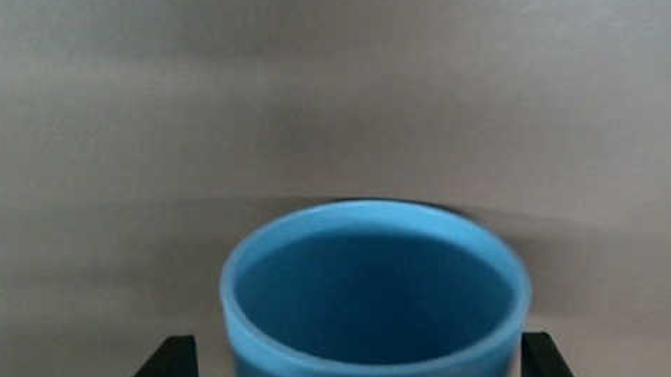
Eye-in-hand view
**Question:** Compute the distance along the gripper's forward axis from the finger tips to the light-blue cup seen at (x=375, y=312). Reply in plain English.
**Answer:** Depth-wise, along the approach, the light-blue cup seen at (x=375, y=312) lies in front of the fingers by 1.7 centimeters.

